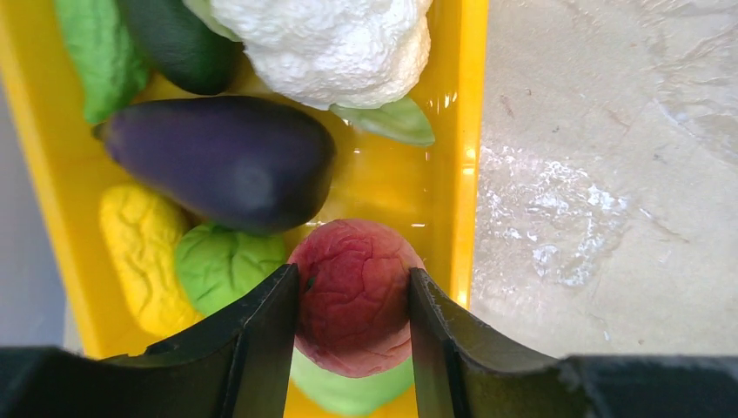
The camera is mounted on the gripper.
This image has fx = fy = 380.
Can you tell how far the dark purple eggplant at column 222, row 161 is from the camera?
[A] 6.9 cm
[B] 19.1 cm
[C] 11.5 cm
B

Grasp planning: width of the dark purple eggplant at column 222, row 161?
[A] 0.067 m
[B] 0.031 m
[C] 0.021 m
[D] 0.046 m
A

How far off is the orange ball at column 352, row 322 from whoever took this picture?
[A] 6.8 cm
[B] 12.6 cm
B

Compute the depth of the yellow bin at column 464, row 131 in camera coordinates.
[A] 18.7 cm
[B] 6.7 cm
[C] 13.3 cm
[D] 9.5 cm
A

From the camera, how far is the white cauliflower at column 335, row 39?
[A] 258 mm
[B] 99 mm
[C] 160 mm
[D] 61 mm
C

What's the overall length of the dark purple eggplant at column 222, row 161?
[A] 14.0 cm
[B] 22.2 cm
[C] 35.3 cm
A

